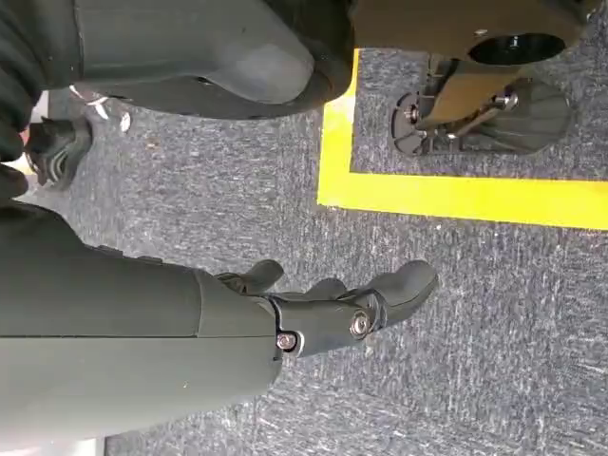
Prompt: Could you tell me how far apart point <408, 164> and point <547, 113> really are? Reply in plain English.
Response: The segment joining point <408, 164> and point <547, 113> has a length of 20.9 centimetres.

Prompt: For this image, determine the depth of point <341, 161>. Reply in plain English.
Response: Along the camera's viewing axis, point <341, 161> is 73.2 centimetres out.

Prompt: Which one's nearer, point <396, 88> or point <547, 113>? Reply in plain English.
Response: Depth-wise, of point <396, 88> and point <547, 113>, the nearer is point <547, 113>.

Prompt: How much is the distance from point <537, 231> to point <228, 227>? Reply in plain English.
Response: Between point <537, 231> and point <228, 227>, the distance is 60.0 centimetres.

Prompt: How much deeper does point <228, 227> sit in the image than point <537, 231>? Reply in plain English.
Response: From the camera, point <228, 227> is more distant than point <537, 231> by 34.9 centimetres.

